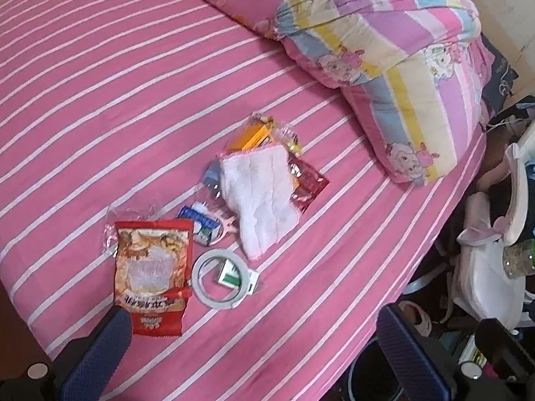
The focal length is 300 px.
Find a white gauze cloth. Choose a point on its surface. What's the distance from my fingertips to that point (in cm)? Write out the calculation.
Where the fingertips would meet: pixel (251, 300), depth ≈ 13.1 cm
White gauze cloth: pixel (257, 185), depth ≈ 51.2 cm
Ahead = object depth - fingertip depth = 51.2 - 13.1 = 38.1 cm
Right of the fingertips ≈ 0.9 cm
Down from the fingertips ≈ -9.7 cm
Straight-line distance = √(ahead² + right² + down²) = √(38.1² + 0.9² + (-9.7)²) = 39.3 cm
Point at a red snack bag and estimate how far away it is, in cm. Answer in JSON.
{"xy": [154, 251], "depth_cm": 47.2}
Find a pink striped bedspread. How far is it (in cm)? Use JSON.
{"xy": [99, 88], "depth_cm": 53.4}
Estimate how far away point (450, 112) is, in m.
0.52
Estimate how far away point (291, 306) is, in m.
0.55
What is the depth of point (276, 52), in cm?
70.5
